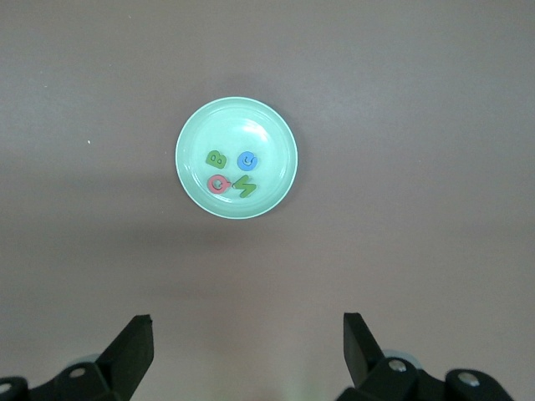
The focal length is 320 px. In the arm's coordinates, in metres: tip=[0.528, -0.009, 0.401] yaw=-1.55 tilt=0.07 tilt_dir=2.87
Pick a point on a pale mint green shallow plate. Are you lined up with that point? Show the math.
Pale mint green shallow plate: at (236, 149)
Where the gripper would land: (265, 193)
Gap right in the picture ≈ -0.047 m
Gap up in the picture ≈ 0.074 m
Picture right, in the arm's axes = (cos(yaw), sin(yaw)) = (cos(-1.55), sin(-1.55)) = (0.021, -1.000)
Picture up, in the arm's axes = (-sin(yaw), cos(yaw)) = (1.000, 0.021)
Move = gap right × picture right + gap up × picture up = -0.047 × (0.021, -1.000) + 0.074 × (1.000, 0.021) = (0.073, 0.049) m
Goal = tip + move = (0.528, -0.009) + (0.073, 0.049) = (0.601, 0.040) m
Length of the move = √(0.073² + 0.049²) = 0.088 m
Lined up (within 0.02 m)? 0.088 ≥ 0.02, so no
